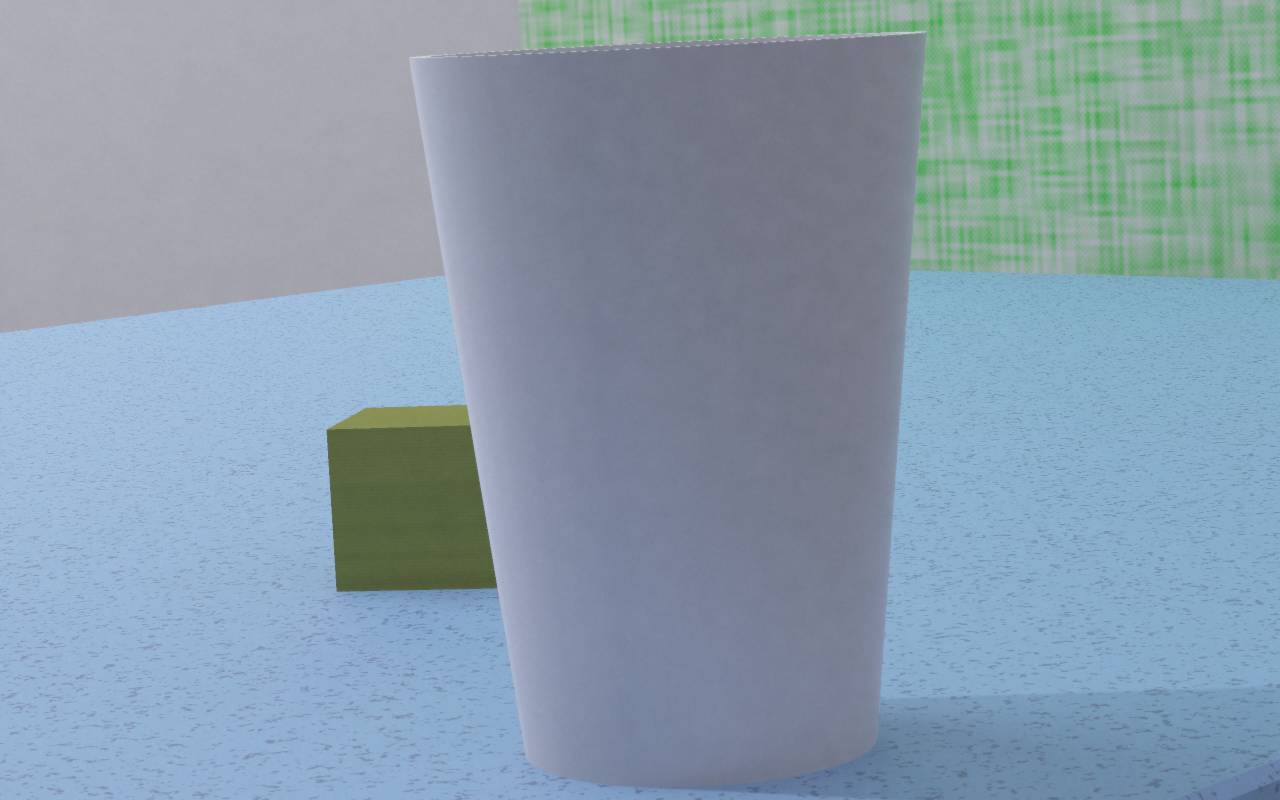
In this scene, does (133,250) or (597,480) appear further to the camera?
(133,250)

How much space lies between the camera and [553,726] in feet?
1.450

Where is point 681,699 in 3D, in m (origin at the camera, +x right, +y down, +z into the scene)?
(0.006, 0.042, 0.431)

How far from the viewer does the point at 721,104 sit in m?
0.412

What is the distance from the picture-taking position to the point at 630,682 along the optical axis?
432 mm

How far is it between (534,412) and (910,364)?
1.662 feet

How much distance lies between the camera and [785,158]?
417 mm

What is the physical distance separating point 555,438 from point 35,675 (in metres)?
0.146

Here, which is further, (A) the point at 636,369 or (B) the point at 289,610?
(B) the point at 289,610

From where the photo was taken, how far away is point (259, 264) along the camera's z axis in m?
3.128

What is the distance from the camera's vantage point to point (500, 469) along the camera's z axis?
0.439m

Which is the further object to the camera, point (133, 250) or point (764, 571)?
point (133, 250)

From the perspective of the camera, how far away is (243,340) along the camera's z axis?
1100 mm

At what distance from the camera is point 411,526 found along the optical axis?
1.950 ft

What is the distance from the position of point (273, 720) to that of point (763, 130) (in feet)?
0.448

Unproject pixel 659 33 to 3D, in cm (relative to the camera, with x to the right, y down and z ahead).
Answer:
(0.8, -15.7, 132.8)

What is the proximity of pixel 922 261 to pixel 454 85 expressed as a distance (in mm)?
832
